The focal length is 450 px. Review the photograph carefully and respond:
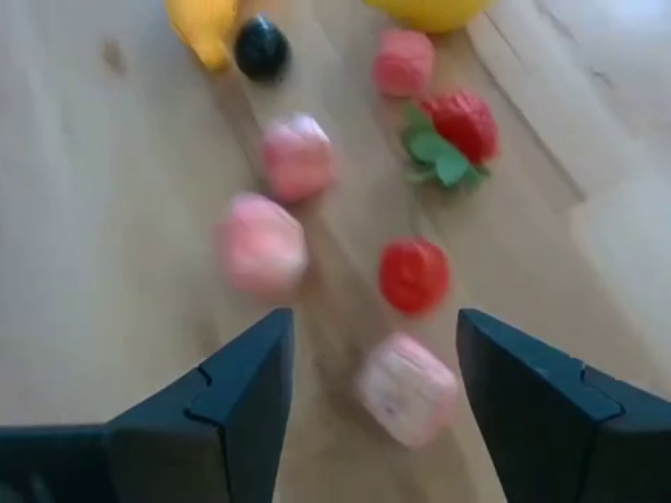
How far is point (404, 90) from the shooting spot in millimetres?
180

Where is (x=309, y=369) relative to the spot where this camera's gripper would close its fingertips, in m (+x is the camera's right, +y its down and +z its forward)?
(-0.022, 0.023, 0.049)

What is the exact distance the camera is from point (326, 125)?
0.620ft

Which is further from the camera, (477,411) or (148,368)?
(148,368)

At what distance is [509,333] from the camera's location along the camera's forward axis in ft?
0.297

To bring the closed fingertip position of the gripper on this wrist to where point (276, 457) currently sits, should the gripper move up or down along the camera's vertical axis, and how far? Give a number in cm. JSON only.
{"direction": "down", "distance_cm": 2.1}

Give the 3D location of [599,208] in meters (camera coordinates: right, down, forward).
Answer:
(0.098, -0.016, 0.167)

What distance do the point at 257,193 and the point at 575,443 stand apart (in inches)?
5.67

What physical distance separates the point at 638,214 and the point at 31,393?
0.230 meters

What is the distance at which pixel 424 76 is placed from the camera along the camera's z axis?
0.177 m

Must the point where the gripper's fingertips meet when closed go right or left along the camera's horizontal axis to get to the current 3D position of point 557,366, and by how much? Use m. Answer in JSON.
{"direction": "right", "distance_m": 0.024}

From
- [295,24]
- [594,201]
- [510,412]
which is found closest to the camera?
[510,412]

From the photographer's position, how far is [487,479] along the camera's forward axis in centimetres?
14.3

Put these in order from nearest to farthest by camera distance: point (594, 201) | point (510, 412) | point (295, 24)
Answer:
point (510, 412)
point (594, 201)
point (295, 24)

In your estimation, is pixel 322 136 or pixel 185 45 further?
pixel 185 45

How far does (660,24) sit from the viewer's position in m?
0.190

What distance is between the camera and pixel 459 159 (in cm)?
15.0

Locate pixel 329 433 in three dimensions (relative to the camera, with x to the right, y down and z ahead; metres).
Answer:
(-0.002, 0.060, 0.151)

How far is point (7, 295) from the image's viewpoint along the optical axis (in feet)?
0.583

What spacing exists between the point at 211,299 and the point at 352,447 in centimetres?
7.2

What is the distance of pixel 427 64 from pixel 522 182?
58 millimetres

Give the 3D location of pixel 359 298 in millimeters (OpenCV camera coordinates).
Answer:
(9, 17, 165)

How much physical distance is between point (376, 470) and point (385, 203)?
0.308 ft

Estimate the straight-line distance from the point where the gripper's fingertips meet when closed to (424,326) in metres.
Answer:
0.054

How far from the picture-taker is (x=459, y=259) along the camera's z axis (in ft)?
0.545

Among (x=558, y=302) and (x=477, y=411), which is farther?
(x=558, y=302)

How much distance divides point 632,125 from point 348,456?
166 millimetres
